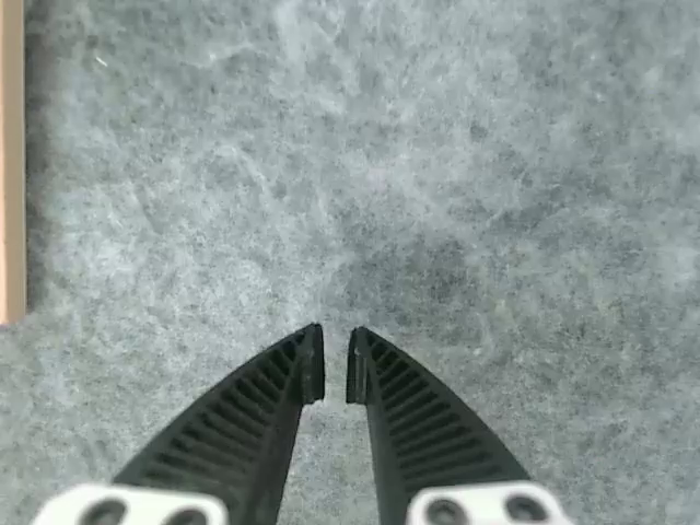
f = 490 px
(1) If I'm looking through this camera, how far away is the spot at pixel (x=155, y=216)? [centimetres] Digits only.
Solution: 13.6
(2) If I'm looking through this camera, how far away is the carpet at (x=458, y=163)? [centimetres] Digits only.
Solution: 14.0
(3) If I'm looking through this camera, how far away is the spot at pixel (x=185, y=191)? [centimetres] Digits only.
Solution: 13.6
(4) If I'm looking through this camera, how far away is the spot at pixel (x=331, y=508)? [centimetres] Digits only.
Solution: 15.1
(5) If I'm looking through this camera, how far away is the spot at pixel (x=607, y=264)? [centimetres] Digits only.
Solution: 14.7
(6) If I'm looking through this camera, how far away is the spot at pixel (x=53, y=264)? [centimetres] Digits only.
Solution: 13.6
